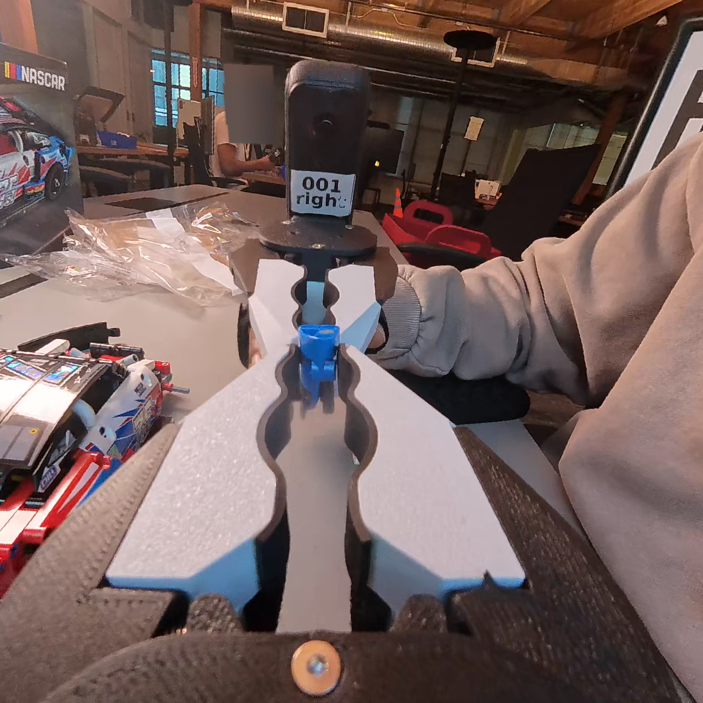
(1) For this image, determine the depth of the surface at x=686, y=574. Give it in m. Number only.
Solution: 0.214
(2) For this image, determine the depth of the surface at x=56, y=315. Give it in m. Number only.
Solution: 0.441
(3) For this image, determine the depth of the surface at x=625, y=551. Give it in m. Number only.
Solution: 0.240
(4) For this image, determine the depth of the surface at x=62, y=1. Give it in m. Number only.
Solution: 4.768
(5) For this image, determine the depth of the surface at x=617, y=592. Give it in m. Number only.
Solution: 0.063
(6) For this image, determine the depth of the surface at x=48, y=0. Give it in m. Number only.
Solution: 4.575
